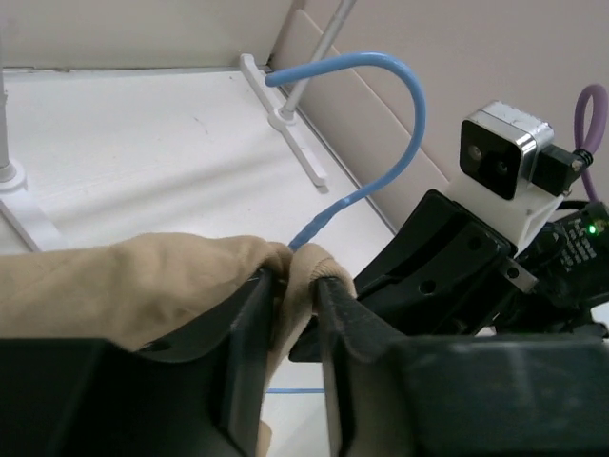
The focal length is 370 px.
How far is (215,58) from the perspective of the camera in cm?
81.0

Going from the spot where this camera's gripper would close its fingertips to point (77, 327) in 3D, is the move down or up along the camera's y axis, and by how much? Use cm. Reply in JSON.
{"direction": "down", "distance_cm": 1.9}

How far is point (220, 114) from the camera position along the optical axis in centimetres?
73.1

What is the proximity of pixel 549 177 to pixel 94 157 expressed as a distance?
0.570m

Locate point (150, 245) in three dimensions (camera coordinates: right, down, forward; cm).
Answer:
(-6.1, 0.4, 14.6)

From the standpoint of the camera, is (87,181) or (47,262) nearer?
(47,262)

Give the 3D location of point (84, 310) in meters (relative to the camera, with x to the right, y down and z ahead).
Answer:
(-0.084, 0.029, 0.139)

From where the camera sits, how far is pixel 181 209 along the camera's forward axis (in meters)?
0.574

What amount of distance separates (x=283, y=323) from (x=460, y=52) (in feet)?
2.284

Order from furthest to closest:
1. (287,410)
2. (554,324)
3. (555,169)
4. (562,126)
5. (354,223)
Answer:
(354,223) > (562,126) > (287,410) > (554,324) > (555,169)

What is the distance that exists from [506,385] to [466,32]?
764 millimetres

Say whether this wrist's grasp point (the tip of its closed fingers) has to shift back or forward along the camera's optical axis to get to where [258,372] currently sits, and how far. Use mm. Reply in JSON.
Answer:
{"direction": "back", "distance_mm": 34}

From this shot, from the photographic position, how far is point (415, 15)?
2.270 ft

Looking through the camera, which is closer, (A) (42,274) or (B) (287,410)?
(A) (42,274)

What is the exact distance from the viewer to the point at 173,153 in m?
0.623

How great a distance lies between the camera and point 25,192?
17.69 inches

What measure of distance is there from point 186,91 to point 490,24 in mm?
557

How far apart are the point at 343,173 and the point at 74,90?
52.2cm

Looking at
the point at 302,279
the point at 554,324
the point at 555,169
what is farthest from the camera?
the point at 554,324

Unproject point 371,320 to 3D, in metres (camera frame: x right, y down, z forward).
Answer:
(0.016, 0.021, 0.090)

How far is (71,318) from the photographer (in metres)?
0.138

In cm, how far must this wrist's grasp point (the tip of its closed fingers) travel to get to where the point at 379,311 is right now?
7.1

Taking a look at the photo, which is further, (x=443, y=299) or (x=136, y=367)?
(x=443, y=299)

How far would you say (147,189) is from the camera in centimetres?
56.2

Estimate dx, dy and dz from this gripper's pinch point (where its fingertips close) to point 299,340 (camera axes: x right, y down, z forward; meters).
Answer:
(0.002, 0.039, 0.045)

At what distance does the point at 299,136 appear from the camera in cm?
78.8

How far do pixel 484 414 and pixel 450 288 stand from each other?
0.591 ft
